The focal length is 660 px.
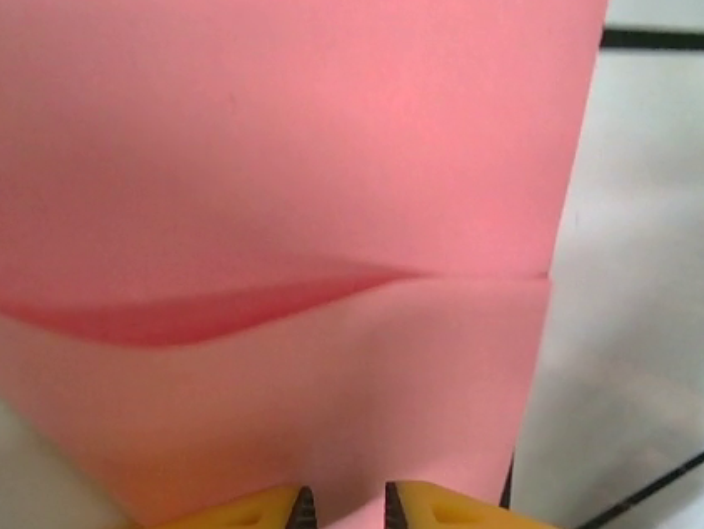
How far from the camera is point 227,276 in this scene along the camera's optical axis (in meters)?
0.077

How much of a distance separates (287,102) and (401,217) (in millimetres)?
24

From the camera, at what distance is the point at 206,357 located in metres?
0.077

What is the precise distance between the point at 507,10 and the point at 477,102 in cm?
1.3

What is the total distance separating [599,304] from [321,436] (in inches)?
2.51

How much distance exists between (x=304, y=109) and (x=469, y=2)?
0.097ft

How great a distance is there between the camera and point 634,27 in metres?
0.112

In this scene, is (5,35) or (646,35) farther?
(646,35)

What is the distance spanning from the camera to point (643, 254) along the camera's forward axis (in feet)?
0.426

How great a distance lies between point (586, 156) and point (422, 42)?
41mm

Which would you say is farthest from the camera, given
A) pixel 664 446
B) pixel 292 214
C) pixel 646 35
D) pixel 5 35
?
pixel 664 446

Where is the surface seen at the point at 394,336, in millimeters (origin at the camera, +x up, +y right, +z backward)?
(-10, 6, -94)

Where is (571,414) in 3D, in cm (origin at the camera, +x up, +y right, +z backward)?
(-2.9, 4.3, -12.9)

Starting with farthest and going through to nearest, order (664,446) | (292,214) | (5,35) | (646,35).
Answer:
1. (664,446)
2. (646,35)
3. (292,214)
4. (5,35)

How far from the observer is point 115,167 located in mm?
67

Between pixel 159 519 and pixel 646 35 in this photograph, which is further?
pixel 646 35

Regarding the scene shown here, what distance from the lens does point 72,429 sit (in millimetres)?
71

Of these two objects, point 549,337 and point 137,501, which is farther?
point 549,337

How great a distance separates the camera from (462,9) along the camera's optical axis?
8.9 cm

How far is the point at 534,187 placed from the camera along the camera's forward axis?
0.106 m

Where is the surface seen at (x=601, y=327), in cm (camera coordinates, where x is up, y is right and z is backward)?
(-1.2, 4.8, -12.7)

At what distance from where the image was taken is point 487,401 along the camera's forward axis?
110 mm
